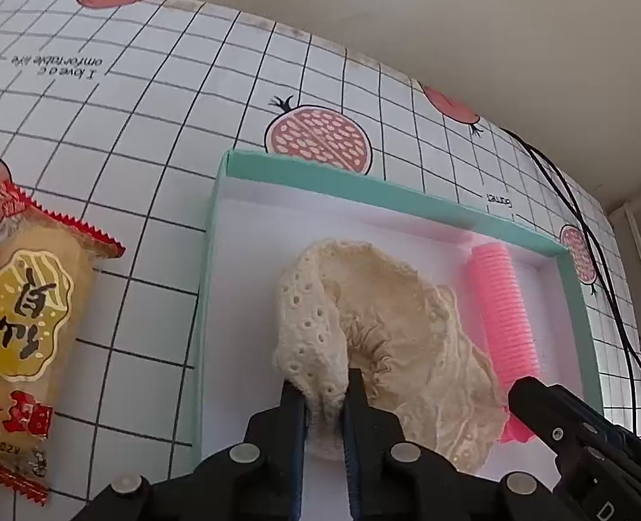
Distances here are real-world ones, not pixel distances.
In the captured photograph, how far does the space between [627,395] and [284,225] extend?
0.336m

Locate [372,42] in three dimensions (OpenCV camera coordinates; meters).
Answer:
(0.049, -0.207, 0.314)

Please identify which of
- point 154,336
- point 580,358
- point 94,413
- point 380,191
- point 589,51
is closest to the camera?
point 94,413

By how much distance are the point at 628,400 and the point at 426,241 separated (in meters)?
0.270

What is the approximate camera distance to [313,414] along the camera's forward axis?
106 millimetres

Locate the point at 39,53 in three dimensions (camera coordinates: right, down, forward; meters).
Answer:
(-0.173, -0.132, 0.160)

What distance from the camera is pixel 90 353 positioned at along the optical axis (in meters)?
0.118

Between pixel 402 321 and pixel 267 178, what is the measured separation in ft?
0.265

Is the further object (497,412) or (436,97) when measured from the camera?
(436,97)

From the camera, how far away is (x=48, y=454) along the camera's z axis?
0.095 metres

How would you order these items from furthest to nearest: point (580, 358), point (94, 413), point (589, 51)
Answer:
point (589, 51), point (580, 358), point (94, 413)

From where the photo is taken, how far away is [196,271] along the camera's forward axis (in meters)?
0.149

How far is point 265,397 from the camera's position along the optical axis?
0.135 m

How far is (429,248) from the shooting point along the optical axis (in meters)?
0.198

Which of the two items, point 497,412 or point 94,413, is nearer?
point 94,413

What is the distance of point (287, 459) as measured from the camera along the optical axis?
0.244 ft

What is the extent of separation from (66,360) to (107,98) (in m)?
0.139

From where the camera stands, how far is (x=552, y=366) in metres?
0.208

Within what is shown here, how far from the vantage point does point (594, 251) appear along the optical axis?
311mm

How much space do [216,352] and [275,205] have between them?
7.0 centimetres

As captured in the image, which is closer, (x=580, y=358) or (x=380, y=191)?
(x=380, y=191)

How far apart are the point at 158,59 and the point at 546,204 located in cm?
32.6

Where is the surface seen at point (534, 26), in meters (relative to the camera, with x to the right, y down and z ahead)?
(0.203, -0.226, 0.268)
